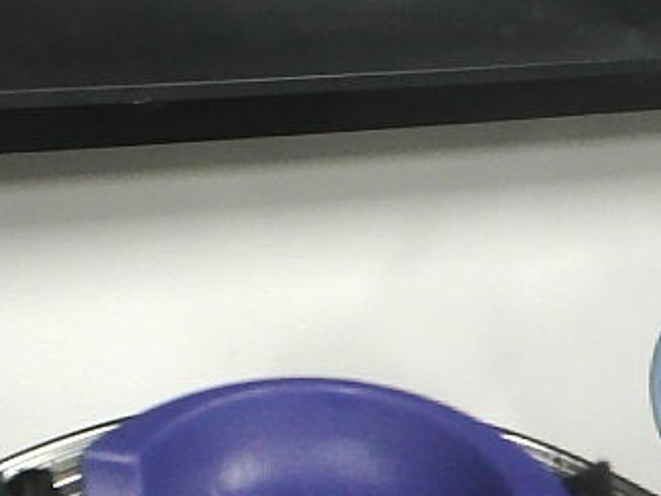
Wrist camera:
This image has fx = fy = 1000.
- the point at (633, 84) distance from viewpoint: 41.4 cm
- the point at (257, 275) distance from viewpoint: 45.2 cm
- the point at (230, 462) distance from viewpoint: 11.7 cm
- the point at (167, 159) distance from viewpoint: 42.7 cm
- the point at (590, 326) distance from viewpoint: 51.7 cm
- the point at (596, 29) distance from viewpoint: 42.0 cm
